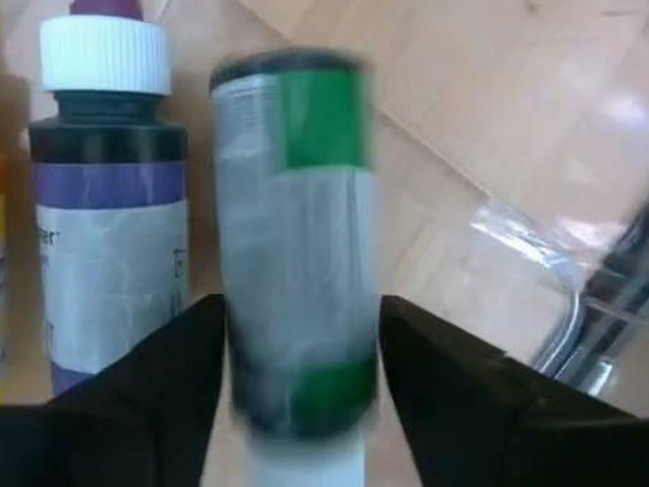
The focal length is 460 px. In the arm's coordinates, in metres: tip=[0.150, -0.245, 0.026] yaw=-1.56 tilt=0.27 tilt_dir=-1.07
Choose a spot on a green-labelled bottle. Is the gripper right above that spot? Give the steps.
Green-labelled bottle: pixel (288, 232)
Where the gripper would land: (300, 316)
Error right in the image: about -0.009 m
Error up in the image: about 0.024 m
Image right, in the arm's axes = (cos(yaw), sin(yaw)) = (cos(-1.56), sin(-1.56)) = (0.011, -1.000)
Image up, in the arm's axes = (-sin(yaw), cos(yaw)) = (1.000, 0.011)
Move = error right * image right + error up * image up = -0.009 * (0.011, -1.000) + 0.024 * (1.000, 0.011) = (0.024, 0.009) m
Goal = tip + move = (0.150, -0.245) + (0.024, 0.009) = (0.174, -0.236) m
Distance to move = sqrt(0.024^2 + 0.009^2) = 0.026 m
Lined up (within 0.02 m)? 0.026 >= 0.02, so no
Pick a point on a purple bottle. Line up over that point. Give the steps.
Purple bottle: pixel (107, 219)
Where the gripper would land: (300, 316)
Error right in the image: about -0.043 m
Error up in the image: about 0.025 m
Image right, in the arm's axes = (cos(yaw), sin(yaw)) = (cos(-1.56), sin(-1.56)) = (0.011, -1.000)
Image up, in the arm's axes = (-sin(yaw), cos(yaw)) = (1.000, 0.011)
Move = error right * image right + error up * image up = -0.043 * (0.011, -1.000) + 0.025 * (1.000, 0.011) = (0.025, 0.043) m
Goal = tip + move = (0.150, -0.245) + (0.025, 0.043) = (0.175, -0.202) m
Distance to move = sqrt(0.025^2 + 0.043^2) = 0.050 m
Lined up before the move (within 0.02 m)? 0.050 >= 0.02, so no
